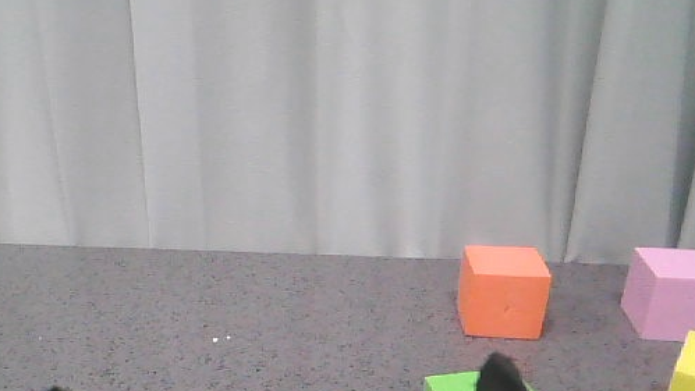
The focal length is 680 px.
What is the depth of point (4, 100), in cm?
69.7
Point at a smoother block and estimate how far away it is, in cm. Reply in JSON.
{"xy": [677, 290], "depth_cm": 56.0}
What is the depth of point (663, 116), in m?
0.641
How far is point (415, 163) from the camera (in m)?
0.691
